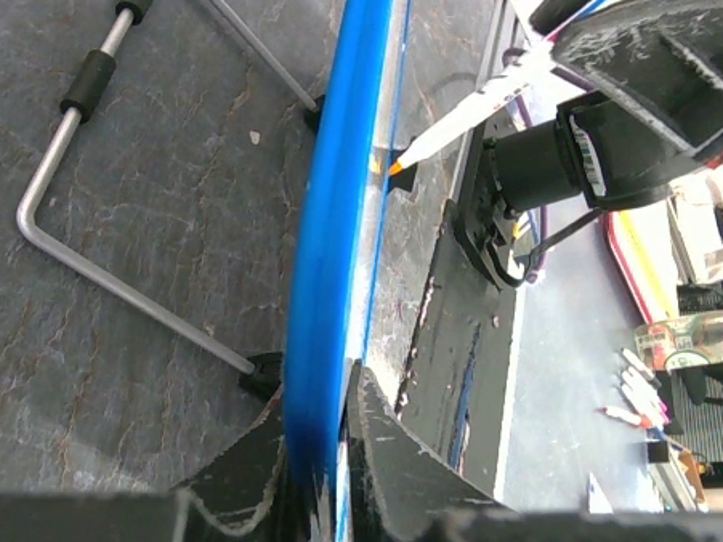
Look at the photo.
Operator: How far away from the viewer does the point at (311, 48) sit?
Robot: Maybe 35.0 cm.
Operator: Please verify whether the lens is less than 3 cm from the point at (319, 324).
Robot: No
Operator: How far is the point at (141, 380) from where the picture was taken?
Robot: The camera is 20.8 cm from the point at (141, 380).
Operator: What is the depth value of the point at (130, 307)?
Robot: I'd estimate 21.1 cm.
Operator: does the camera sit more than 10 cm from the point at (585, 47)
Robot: Yes
